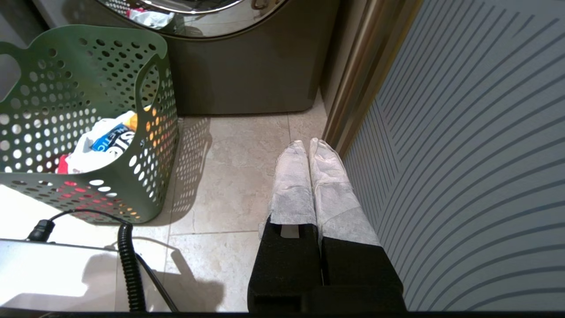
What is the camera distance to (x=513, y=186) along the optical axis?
194 mm

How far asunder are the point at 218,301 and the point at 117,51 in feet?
2.067

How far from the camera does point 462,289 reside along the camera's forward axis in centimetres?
24.2

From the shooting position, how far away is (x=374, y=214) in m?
0.407

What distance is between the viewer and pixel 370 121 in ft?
1.366

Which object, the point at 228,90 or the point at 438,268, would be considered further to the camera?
the point at 228,90

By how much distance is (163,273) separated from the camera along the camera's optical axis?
0.645 meters

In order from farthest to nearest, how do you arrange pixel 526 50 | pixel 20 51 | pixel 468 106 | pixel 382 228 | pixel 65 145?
1. pixel 65 145
2. pixel 20 51
3. pixel 382 228
4. pixel 468 106
5. pixel 526 50

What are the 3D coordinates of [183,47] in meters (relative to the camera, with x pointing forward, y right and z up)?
(0.690, -0.243, 0.270)

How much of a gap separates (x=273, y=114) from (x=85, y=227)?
0.610 m

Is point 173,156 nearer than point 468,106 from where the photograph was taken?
No

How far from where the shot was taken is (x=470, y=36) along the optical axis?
0.748 feet

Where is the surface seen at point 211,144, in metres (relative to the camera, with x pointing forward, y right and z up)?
(0.862, -0.216, 0.041)

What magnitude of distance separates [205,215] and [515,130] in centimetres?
67.5

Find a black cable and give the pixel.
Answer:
(128,265)

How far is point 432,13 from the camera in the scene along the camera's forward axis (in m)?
0.275

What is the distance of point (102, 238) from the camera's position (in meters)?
0.683

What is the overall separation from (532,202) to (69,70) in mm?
875
